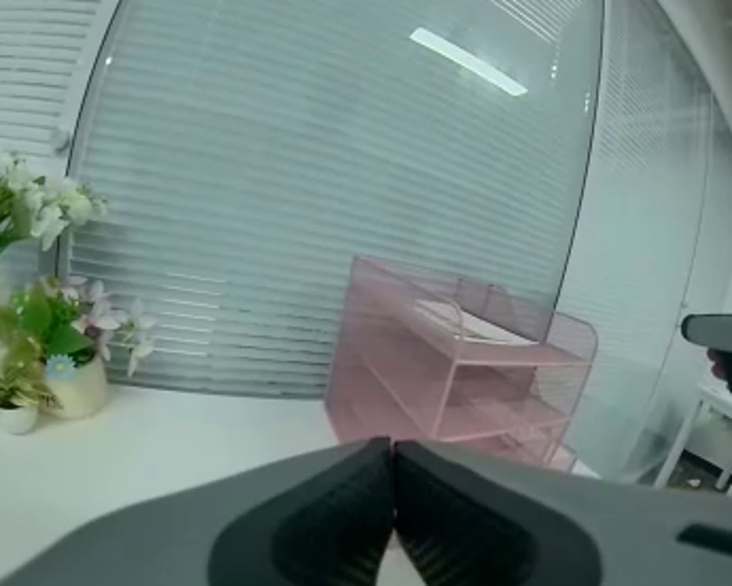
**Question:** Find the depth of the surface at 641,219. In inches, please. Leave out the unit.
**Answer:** 35.5

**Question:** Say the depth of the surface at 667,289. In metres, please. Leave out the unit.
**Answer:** 1.092

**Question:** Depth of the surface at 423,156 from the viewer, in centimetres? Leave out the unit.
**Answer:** 58.5

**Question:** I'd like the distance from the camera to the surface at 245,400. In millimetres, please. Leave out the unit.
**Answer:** 547

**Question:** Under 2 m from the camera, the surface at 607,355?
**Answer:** yes

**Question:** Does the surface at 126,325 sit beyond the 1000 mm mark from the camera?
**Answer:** no

